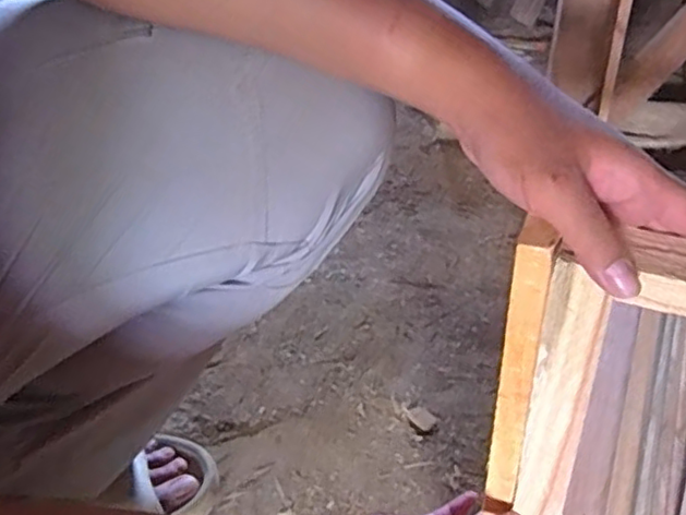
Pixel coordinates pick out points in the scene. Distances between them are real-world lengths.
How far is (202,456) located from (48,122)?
38.4 centimetres

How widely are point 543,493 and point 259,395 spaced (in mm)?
350

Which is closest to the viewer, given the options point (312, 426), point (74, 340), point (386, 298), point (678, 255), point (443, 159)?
point (678, 255)

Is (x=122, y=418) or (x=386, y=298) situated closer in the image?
(x=122, y=418)

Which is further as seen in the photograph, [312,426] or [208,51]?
[312,426]

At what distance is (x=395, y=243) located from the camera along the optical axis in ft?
2.961

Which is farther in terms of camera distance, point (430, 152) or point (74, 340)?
point (430, 152)

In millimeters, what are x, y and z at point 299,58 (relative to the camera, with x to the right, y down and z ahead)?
(-22, -105, 371)

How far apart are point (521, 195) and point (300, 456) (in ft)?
1.379

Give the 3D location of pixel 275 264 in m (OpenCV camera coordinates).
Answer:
(-0.040, 0.005, 0.418)

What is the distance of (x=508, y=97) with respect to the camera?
343 mm

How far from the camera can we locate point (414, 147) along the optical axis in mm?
1068

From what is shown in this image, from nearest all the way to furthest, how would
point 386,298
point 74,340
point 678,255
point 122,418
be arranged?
point 678,255
point 74,340
point 122,418
point 386,298

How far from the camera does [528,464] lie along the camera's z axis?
0.456 metres

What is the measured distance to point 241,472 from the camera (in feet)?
2.152

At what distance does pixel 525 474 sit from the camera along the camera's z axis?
464mm

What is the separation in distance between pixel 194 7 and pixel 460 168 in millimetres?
707

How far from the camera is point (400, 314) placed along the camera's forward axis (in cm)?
79.3

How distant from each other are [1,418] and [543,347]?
1.238 ft

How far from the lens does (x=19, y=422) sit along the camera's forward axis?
1.635ft

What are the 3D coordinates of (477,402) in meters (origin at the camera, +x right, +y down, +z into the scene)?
(0.138, 0.149, 0.687)

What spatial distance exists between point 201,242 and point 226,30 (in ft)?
0.358

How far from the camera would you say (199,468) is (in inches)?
25.11
